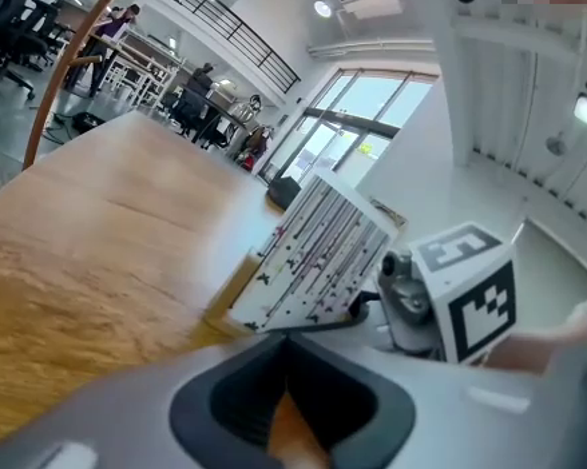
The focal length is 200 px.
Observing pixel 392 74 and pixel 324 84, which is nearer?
pixel 392 74

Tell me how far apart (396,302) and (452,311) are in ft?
0.147

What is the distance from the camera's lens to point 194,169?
17.45 inches

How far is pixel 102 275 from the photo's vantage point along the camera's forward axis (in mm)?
101

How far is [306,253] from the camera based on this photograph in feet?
0.518

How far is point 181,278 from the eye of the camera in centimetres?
15.8

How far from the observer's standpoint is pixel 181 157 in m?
0.453

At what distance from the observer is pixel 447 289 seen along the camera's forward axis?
0.101 m

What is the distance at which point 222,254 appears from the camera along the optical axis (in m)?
0.232

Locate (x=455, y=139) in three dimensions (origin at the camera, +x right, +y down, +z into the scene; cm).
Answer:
(203.9, -117.4, 203.3)

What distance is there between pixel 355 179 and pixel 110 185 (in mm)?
3910

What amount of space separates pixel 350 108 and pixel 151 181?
202.35 inches

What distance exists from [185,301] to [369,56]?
19.860 ft

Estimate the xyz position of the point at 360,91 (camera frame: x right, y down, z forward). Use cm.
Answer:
(165.9, -344.6, 418.3)

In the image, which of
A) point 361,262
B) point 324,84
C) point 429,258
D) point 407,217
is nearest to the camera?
point 429,258

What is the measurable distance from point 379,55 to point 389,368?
594.5 cm

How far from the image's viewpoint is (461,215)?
2227mm

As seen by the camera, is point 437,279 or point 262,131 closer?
point 437,279

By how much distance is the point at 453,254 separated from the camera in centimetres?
12.5

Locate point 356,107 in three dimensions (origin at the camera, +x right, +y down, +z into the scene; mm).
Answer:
(1485, -2927, 4137)

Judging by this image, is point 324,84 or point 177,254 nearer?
point 177,254

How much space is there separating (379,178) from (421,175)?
0.674m

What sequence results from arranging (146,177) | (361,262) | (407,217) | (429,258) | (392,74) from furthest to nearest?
(392,74), (407,217), (146,177), (361,262), (429,258)
